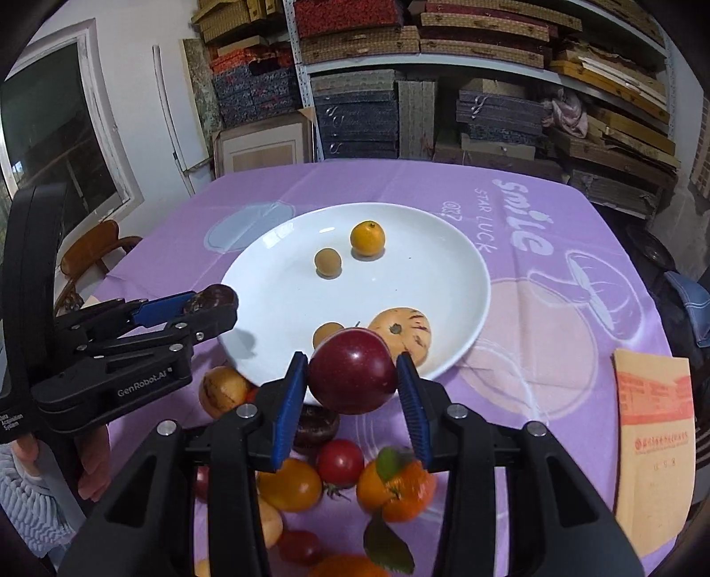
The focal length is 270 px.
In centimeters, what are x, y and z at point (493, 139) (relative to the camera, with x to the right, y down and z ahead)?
(62.1, -66.2, 92.9)

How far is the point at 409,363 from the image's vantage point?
0.10m

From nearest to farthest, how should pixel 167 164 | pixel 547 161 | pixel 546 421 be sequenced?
pixel 546 421 < pixel 547 161 < pixel 167 164

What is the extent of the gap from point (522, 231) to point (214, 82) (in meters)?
1.75

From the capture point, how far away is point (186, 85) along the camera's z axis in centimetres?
97.1

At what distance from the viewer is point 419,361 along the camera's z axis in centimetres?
18.1

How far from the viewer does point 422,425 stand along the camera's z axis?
0.07 metres

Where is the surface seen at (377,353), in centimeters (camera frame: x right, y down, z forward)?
(1.1, 2.5, 10.9)

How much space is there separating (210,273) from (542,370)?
400 millimetres

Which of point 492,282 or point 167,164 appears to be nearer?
point 492,282

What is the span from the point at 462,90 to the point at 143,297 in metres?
1.28

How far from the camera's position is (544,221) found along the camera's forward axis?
335 millimetres

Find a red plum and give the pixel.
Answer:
(352, 377)

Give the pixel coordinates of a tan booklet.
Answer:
[655,439]

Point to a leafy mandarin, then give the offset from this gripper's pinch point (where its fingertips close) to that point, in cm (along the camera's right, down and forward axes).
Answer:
(396, 486), offset (2.3, 6.5, -1.4)

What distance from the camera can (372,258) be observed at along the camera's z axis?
0.30 meters

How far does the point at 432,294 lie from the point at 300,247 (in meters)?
0.17

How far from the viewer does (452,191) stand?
0.42 m

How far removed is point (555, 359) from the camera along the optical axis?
0.19 meters
